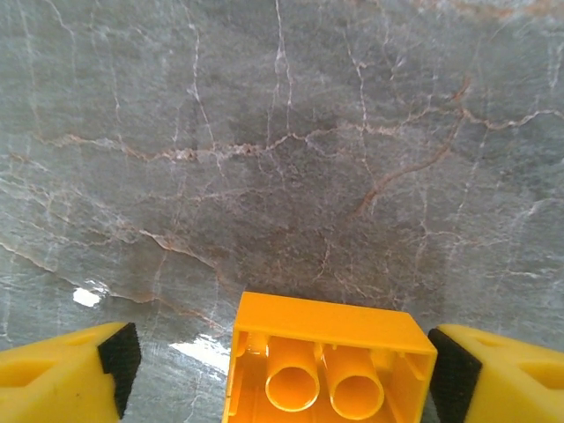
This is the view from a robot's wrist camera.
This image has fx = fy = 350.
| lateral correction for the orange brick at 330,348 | right |
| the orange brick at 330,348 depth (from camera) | 8.8cm |
